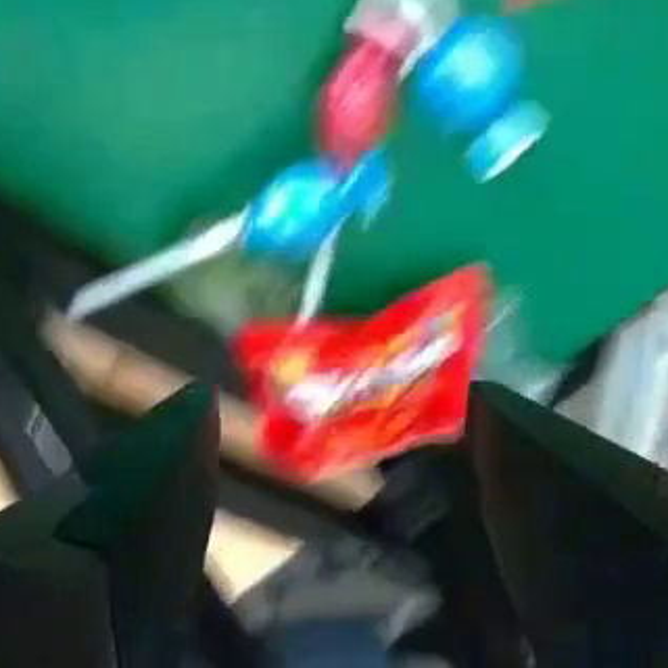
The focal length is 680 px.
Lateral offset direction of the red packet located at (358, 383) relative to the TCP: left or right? Right
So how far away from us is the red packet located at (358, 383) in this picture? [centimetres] About 21 cm
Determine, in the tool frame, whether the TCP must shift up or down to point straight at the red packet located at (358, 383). Down
